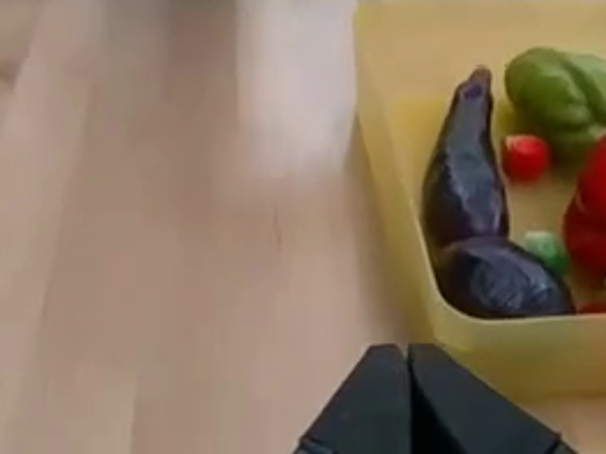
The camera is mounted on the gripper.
- What's the distance from my viewpoint to pixel column 319, row 150, in meters? Leave out the unit.
= 0.461
- Compute the depth of pixel column 482, row 436 in camera coordinates. Answer in meters. Leave out the unit.
= 0.074
- From where the camera sits, does pixel column 197, row 422 lie nearer than pixel column 349, row 1? Return a boolean.
= true
- How far into the scene is pixel column 44, row 309, counting from the camera, in meters? Leave out the unit.
= 0.362
